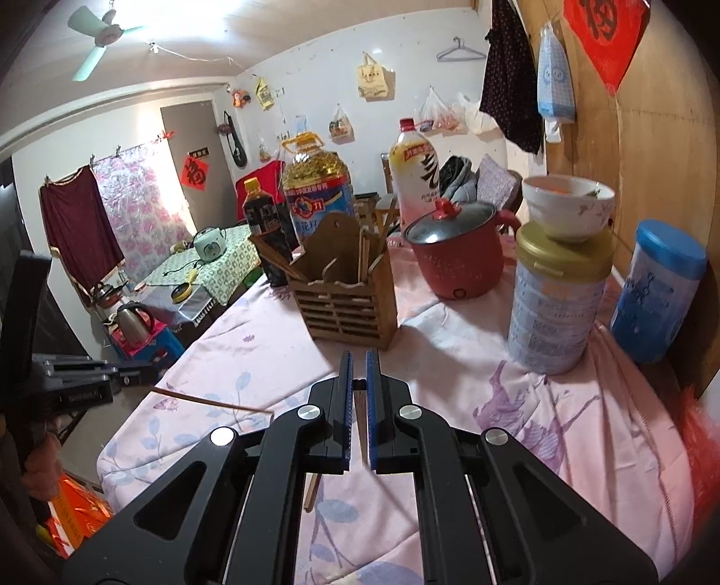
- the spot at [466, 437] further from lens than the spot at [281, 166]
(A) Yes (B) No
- B
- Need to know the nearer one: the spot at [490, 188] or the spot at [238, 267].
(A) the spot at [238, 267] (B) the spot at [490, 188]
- B
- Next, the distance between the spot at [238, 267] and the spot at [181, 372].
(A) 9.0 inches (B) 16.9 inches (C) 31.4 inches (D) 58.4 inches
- D
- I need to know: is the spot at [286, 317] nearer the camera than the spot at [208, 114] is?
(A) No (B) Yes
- B
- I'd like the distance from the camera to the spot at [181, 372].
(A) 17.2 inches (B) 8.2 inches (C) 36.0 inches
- A
